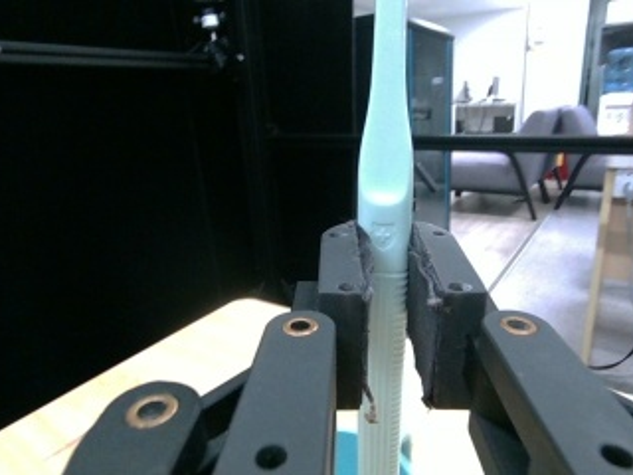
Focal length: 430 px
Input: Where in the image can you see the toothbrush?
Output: 384,169
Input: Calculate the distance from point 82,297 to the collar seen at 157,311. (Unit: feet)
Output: Not in frame.
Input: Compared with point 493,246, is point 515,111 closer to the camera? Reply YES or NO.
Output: NO.
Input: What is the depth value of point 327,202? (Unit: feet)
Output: 4.5 feet.
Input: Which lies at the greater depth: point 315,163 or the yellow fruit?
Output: Yellow fruit not visible.
